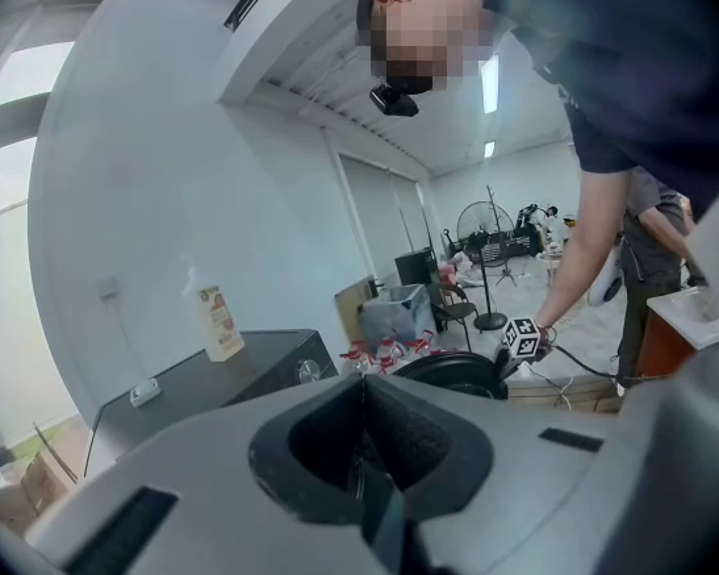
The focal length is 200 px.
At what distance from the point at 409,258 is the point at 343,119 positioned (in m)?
1.995

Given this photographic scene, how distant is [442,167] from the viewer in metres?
4.467

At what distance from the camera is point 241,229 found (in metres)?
1.118

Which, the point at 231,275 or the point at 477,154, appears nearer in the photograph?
the point at 231,275

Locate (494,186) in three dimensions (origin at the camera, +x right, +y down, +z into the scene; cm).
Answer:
(344.2, -252.6, 405.6)

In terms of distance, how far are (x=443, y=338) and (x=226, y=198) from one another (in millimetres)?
2565

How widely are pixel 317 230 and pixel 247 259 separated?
2.264 ft

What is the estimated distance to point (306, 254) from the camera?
5.022 ft

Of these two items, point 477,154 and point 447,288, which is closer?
point 447,288

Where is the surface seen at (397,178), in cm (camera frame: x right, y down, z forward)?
(79.9, -227.7, 373.4)

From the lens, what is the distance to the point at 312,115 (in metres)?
1.596

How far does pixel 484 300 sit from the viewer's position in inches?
114.01

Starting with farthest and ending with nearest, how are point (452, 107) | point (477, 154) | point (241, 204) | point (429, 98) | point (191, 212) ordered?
1. point (477, 154)
2. point (452, 107)
3. point (429, 98)
4. point (241, 204)
5. point (191, 212)

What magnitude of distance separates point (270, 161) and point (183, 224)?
0.853 m

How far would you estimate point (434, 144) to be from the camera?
327.9 cm

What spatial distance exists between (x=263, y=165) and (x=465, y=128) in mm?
3665

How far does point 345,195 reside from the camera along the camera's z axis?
2.012 meters

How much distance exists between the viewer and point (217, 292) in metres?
0.505

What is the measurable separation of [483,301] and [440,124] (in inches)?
119.79

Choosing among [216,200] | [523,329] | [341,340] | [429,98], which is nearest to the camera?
[523,329]

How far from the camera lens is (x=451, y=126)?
265.4 cm

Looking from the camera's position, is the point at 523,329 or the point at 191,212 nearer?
the point at 523,329

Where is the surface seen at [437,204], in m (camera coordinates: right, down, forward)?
(2.116, -2.240, 4.894)
